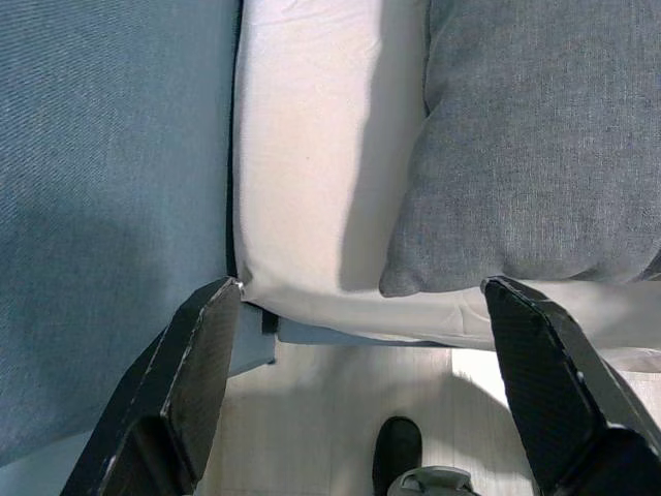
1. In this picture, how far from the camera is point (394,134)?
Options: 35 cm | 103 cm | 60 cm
35 cm
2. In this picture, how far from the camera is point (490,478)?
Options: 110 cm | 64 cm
64 cm
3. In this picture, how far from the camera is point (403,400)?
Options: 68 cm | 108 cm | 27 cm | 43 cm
68 cm
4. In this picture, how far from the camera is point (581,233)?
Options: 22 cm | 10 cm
22 cm
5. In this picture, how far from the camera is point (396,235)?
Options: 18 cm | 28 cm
28 cm
